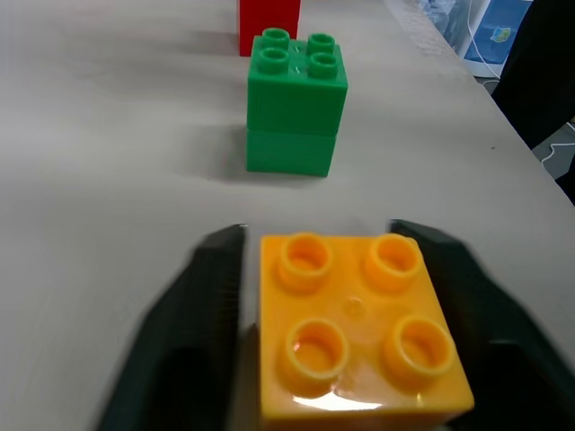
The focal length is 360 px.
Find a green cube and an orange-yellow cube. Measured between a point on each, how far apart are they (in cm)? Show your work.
Green cube: pixel (296, 98), depth ~ 11.0 cm
Orange-yellow cube: pixel (360, 341), depth ~ 6.5 cm
Offset across the image ~ 6.1 cm
Depth offset = 11.0 - 6.5 = 4.5 cm
Distance = sqrt(offset across the image**2 + depth offset**2) = sqrt(6.1**2 + 4.5**2) = 7.6 cm
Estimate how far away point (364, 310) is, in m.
0.068
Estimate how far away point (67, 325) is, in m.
0.087
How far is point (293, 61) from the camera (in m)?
0.116
